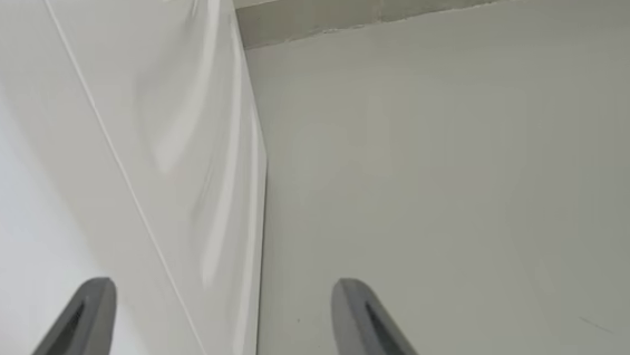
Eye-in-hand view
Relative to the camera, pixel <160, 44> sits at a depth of twenty-nine centimetres.
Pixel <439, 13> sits ninety centimetres from the camera.
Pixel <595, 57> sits seventy-six centimetres from the camera.
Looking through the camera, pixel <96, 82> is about twenty-one centimetres away.
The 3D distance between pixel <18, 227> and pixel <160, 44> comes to fifteen centimetres.
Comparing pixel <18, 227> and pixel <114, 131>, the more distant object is pixel <114, 131>.
